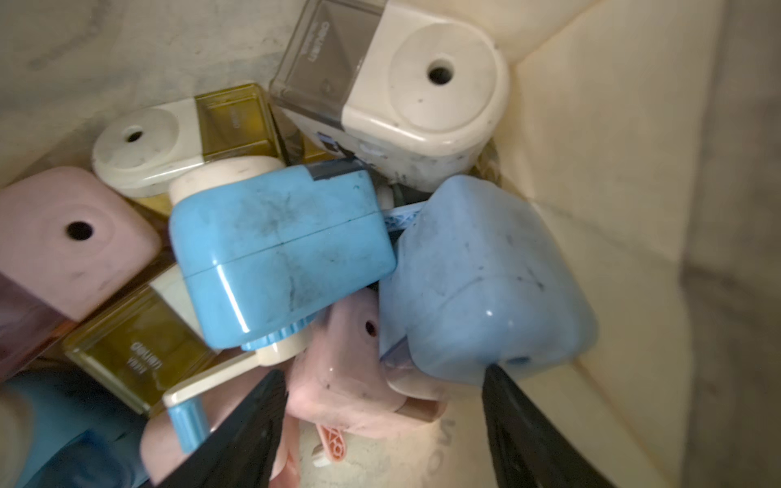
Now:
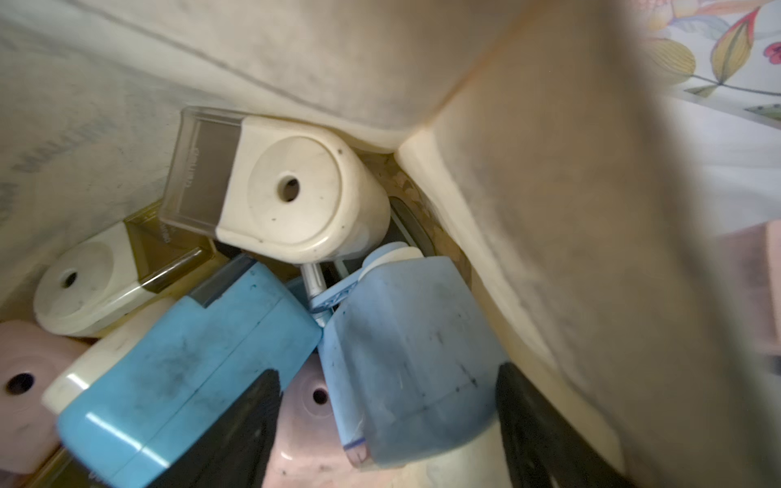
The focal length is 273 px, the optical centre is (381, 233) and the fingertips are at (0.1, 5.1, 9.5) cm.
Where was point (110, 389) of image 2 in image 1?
[222, 200]
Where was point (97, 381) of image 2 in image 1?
[215, 187]
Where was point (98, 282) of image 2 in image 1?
[162, 145]
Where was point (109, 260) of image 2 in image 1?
[175, 129]
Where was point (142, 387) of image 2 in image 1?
[245, 212]
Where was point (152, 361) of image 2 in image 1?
[260, 196]
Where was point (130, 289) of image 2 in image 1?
[192, 162]
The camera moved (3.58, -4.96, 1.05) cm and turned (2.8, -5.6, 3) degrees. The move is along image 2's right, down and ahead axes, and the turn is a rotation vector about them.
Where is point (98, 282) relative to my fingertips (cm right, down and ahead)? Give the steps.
Same point in image 1: (162, 145)
Lens distortion: small, but non-square pixels can throw off triangulation
Depth: about 13.5 cm
Right of the camera = (x - centre x) * depth / focal length = (98 - 381) * 13.5 / 273 = -14.0 cm
Down from the camera = (y - centre y) * depth / focal length = (282 - 233) * 13.5 / 273 = 2.4 cm
From the fingertips = (right, down, depth) - fingertips = (-14.0, 2.4, 13.5) - (0.1, 5.1, 9.5) = (-14.1, -2.7, 4.0) cm
If I closed now, would that point be between the fingertips? no
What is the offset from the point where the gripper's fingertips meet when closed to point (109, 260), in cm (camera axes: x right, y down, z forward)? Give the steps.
Same point in image 1: (175, 129)
Lens distortion: small, but non-square pixels can throw off triangulation
Depth: about 13.9 cm
Right of the camera = (x - centre x) * depth / focal length = (109 - 381) * 13.9 / 273 = -13.8 cm
Down from the camera = (y - centre y) * depth / focal length = (260 - 233) * 13.9 / 273 = 1.4 cm
From the fingertips = (right, down, depth) - fingertips = (-13.8, 1.4, 13.9) - (0.1, 5.1, 9.5) = (-13.9, -3.7, 4.4) cm
If I closed now, would that point be between the fingertips? no
